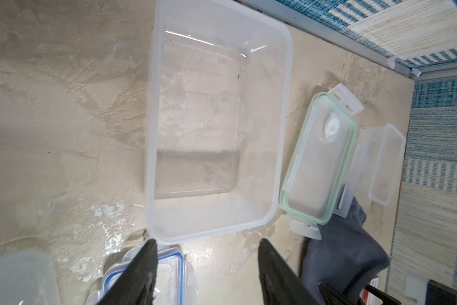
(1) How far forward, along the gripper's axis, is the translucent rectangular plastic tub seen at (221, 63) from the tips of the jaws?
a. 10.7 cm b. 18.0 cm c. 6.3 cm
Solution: b. 18.0 cm
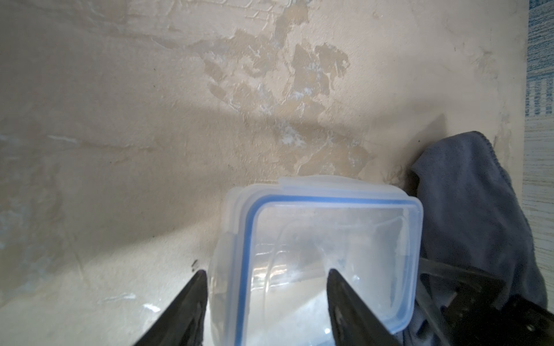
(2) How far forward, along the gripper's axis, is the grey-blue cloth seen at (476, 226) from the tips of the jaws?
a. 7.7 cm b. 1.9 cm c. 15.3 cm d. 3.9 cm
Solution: a. 7.7 cm
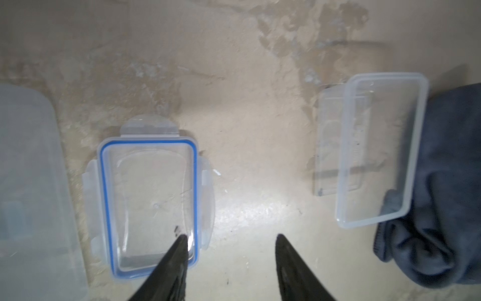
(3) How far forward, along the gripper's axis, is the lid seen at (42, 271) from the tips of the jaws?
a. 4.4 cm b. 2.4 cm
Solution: b. 2.4 cm
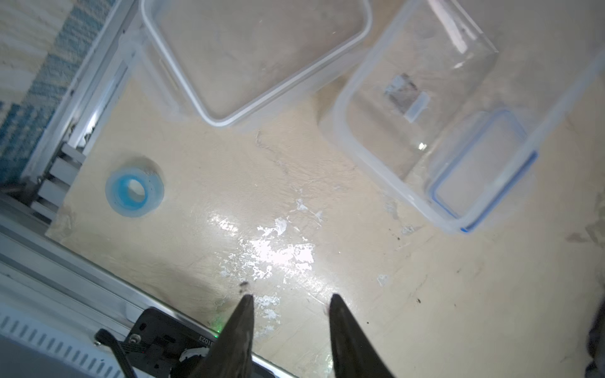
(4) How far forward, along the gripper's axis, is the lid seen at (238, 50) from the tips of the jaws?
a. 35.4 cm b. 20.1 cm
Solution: b. 20.1 cm
